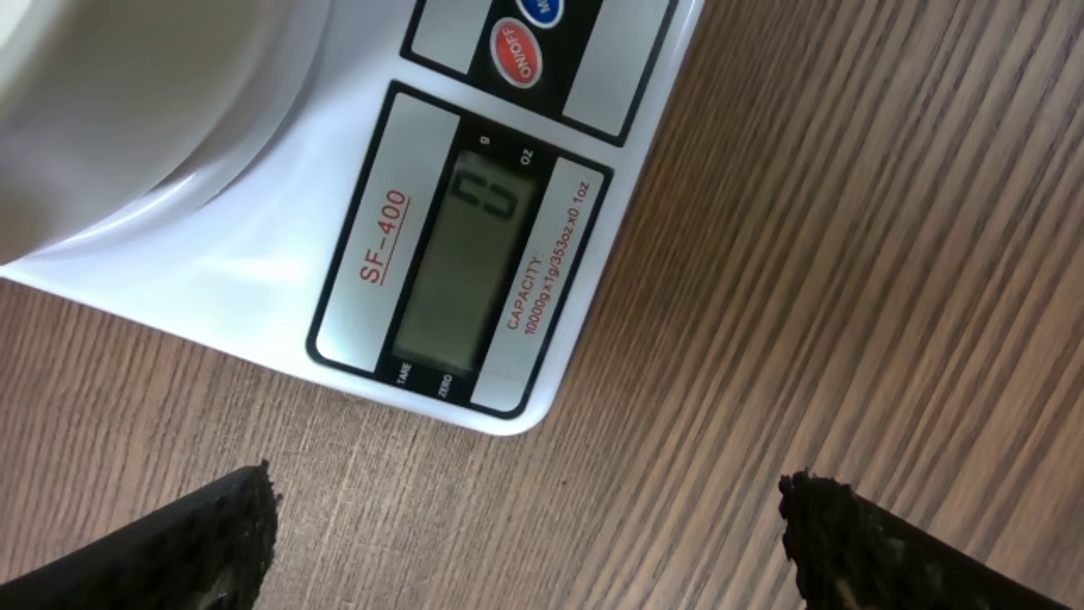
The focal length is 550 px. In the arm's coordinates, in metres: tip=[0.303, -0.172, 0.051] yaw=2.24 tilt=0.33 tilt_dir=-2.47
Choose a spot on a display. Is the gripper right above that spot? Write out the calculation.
Display: pixel (461, 280)
Where the gripper would land: (540, 415)
Error right in the picture ≈ -0.019 m
Error up in the picture ≈ 0.036 m
Picture right, in the arm's axes = (cos(yaw), sin(yaw)) = (cos(2.24), sin(2.24)) = (-0.620, 0.784)
Picture up, in the arm's axes = (-sin(yaw), cos(yaw)) = (-0.784, -0.620)
Move = error right × picture right + error up × picture up = -0.019 × (-0.620, 0.784) + 0.036 × (-0.784, -0.620) = (-0.016, -0.037) m
New position = tip + move = (0.303, -0.172) + (-0.016, -0.037) = (0.287, -0.209) m
Length of the move = √((-0.016)² + (-0.037)²) = 0.040 m
Lined up (within 0.02 m)? 0.040 ≥ 0.02, so no
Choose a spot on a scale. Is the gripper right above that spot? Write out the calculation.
Scale: pixel (385, 268)
Where the gripper would land: (540, 415)
Error right in the picture ≈ -0.036 m
Error up in the picture ≈ 0.038 m
Picture right, in the arm's axes = (cos(yaw), sin(yaw)) = (cos(2.24), sin(2.24)) = (-0.620, 0.784)
Picture up, in the arm's axes = (-sin(yaw), cos(yaw)) = (-0.784, -0.620)
Move = error right × picture right + error up × picture up = -0.036 × (-0.620, 0.784) + 0.038 × (-0.784, -0.620) = (-0.007, -0.052) m
New position = tip + move = (0.303, -0.172) + (-0.007, -0.052) = (0.296, -0.224) m
Length of the move = √((-0.007)² + (-0.052)²) = 0.052 m
Lined up (within 0.02 m)? 0.052 ≥ 0.02, so no
